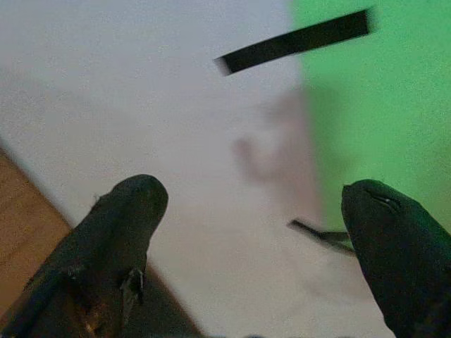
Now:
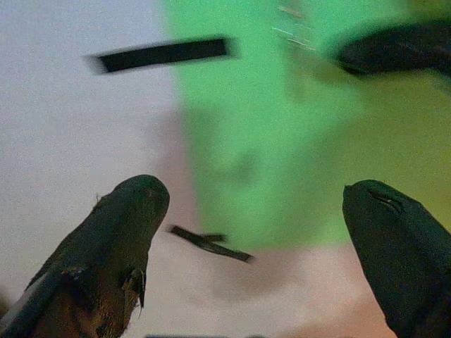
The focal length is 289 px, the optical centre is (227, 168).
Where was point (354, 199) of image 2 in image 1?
on the gripper
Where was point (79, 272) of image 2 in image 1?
on the gripper
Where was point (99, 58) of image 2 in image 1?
[223, 58]
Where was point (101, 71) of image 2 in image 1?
[224, 72]
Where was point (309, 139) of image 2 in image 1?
out of view
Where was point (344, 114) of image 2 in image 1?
out of view
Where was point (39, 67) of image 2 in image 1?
[172, 75]
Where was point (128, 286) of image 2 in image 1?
on the gripper
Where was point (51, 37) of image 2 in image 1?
[181, 46]
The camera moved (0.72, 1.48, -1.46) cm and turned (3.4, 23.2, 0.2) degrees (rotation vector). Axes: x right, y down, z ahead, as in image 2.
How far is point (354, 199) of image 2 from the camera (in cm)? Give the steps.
Same point in image 1: it moves with the camera, so can't triangulate
Depth ≈ 9.3 cm
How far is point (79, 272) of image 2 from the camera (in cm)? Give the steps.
Same point in image 1: it moves with the camera, so can't triangulate
Depth ≈ 5.6 cm
